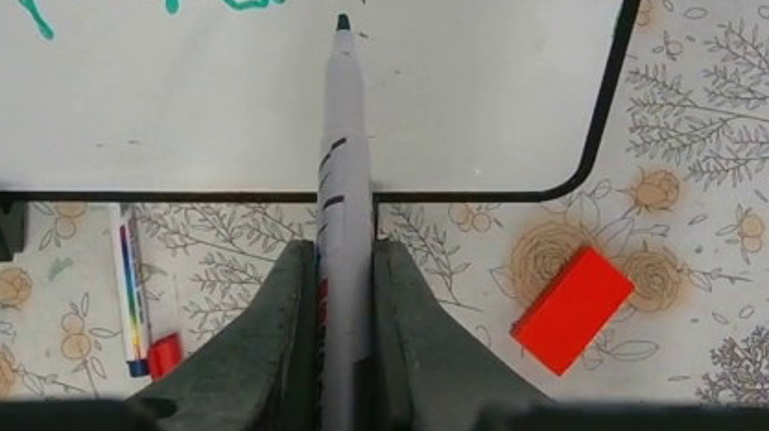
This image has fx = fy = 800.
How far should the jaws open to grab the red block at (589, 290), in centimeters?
2.8 cm
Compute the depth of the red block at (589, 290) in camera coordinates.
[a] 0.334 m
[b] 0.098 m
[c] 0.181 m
a
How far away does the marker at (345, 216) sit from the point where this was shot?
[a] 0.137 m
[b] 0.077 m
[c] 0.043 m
a
